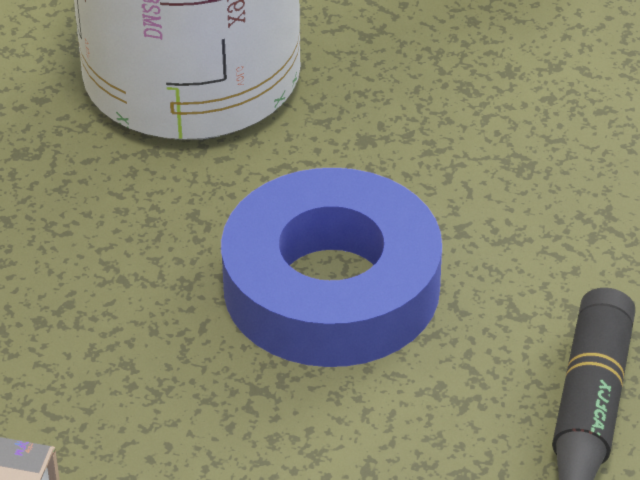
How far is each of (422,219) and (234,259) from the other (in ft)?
0.195

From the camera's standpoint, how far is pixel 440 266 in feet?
2.179

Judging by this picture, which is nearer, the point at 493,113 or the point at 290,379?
the point at 290,379

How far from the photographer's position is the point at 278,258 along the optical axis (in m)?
0.659

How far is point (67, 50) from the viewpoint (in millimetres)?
759

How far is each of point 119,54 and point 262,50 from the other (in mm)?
46

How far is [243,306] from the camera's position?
25.74 inches

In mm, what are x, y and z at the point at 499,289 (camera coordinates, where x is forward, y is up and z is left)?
(676, -15, -55)

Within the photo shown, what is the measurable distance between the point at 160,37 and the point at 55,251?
75 millimetres

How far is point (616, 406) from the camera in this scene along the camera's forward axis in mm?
627

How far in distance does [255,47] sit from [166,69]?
29 millimetres

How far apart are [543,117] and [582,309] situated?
0.331 feet

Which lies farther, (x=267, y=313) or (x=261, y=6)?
(x=261, y=6)

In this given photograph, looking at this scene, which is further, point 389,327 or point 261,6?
point 261,6

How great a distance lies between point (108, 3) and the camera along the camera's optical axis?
2.254ft

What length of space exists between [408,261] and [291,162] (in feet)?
0.251

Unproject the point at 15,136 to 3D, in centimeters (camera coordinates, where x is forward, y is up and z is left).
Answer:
(72.7, 3.4, 10.1)

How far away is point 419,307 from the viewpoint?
654 millimetres

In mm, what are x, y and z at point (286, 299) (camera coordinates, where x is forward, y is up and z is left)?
(647, -18, 10)

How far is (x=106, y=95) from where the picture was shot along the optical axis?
0.719m

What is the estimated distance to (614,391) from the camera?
62.8 centimetres
